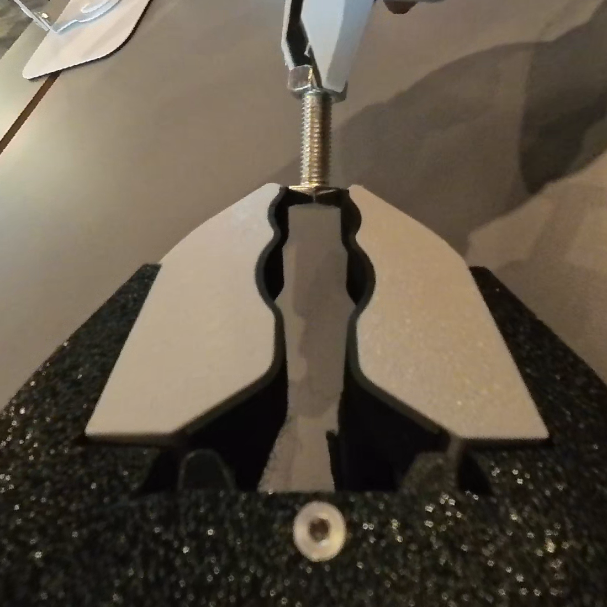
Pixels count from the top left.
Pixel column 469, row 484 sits 6.8 cm from the camera.
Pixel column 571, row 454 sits 6.6 cm from the camera.
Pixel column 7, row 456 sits 6.6 cm from the camera.
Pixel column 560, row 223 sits 17.3 cm from the camera.
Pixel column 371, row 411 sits 7.5 cm from the camera.
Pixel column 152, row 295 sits 8.9 cm from the camera.
